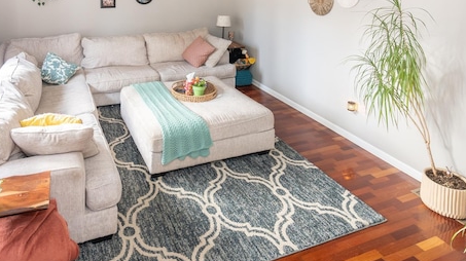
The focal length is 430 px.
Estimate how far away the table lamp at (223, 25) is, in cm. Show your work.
Edges: (223, 14), (223, 38)
Real span: about 36.4 cm
Span in the image = 38 - 14 = 24 px
Distance = focal length * real span / span in the image = 430 * 36.4 / 24 = 652.2 cm
